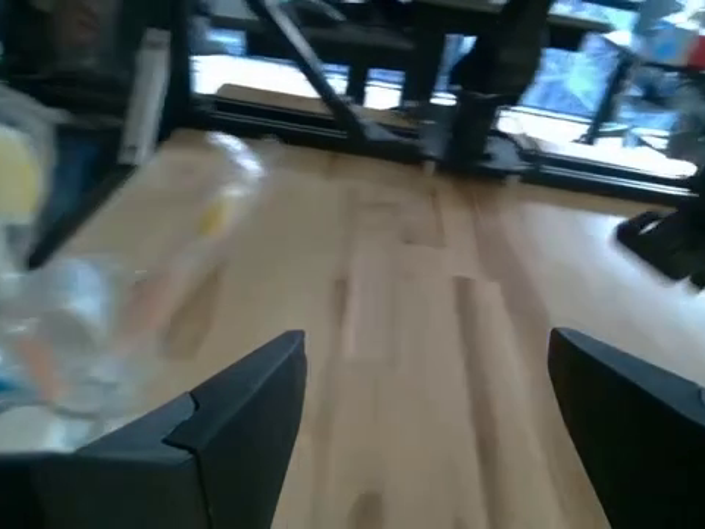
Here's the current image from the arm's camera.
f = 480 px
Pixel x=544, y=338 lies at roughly 368 mm from the camera.
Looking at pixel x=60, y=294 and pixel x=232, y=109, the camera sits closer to pixel x=60, y=294.
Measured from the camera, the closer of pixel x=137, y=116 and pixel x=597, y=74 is pixel x=137, y=116.
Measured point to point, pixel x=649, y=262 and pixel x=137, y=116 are 497 mm apart.
